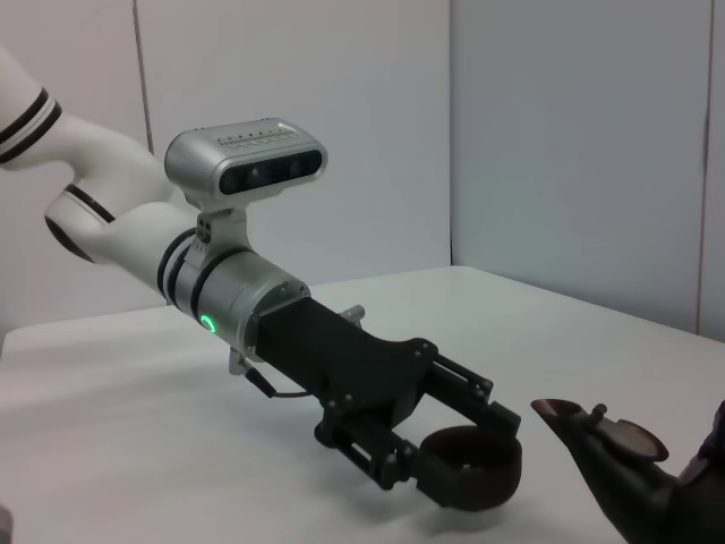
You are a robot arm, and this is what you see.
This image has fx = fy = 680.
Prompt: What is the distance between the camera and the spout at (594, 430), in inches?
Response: Roughly 10.6 inches

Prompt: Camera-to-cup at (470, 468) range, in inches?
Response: Roughly 13.5 inches

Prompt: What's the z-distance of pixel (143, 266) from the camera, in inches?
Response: Roughly 17.6 inches

